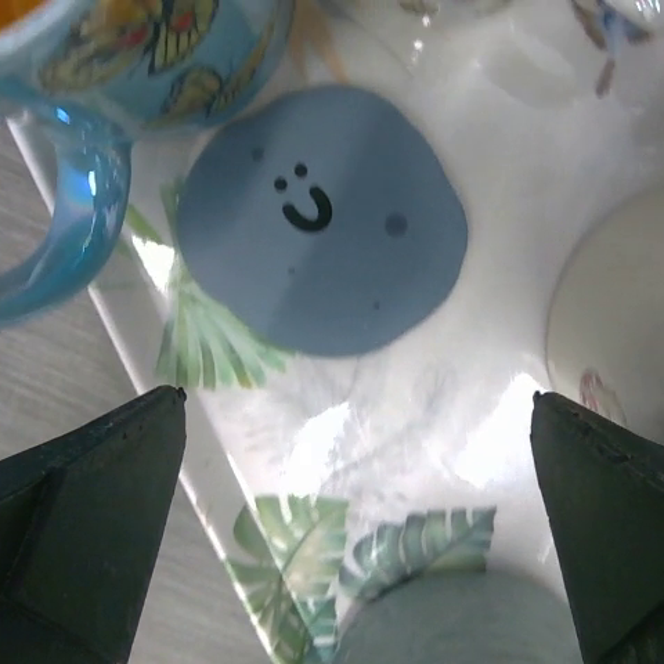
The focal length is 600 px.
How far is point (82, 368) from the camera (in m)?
0.206
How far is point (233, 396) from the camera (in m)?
0.205
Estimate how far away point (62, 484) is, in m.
0.090
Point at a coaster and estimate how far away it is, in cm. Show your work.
Location: (324, 227)
Opposite edges: (205, 290), (439, 162)
Apparent span = √((439 − 205)² + (290 − 162)²) = 267 px
Physical span ≈ 8.5 cm
Distance = focal length × physical span / apparent span = 600 × 8.5 / 267 = 19.1 cm
